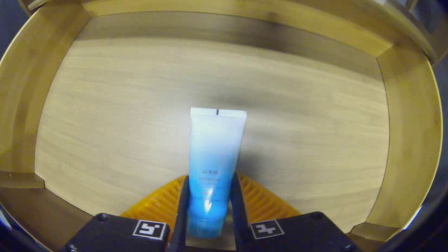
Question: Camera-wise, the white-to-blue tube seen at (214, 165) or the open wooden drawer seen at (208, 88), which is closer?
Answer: The white-to-blue tube is closest.

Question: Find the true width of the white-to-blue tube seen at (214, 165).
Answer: 3.3 centimetres, roughly.

